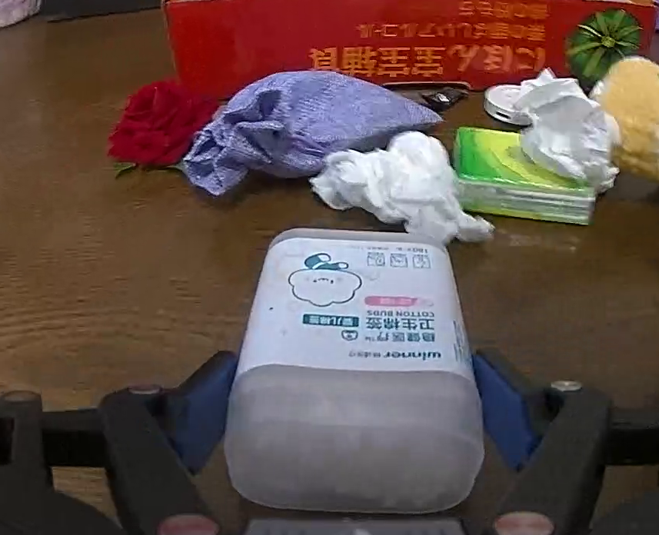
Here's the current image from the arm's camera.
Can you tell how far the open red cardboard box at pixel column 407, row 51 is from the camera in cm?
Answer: 32.9 cm
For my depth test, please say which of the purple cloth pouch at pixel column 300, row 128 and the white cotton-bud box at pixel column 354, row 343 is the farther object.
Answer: the purple cloth pouch
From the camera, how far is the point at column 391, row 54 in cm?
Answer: 33.0 cm
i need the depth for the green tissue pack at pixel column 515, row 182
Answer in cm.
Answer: 23.8 cm
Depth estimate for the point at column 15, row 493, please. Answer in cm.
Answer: 6.3 cm
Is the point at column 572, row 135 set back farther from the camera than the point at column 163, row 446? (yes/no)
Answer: yes
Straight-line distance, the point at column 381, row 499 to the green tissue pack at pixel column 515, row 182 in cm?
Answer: 16.1 cm
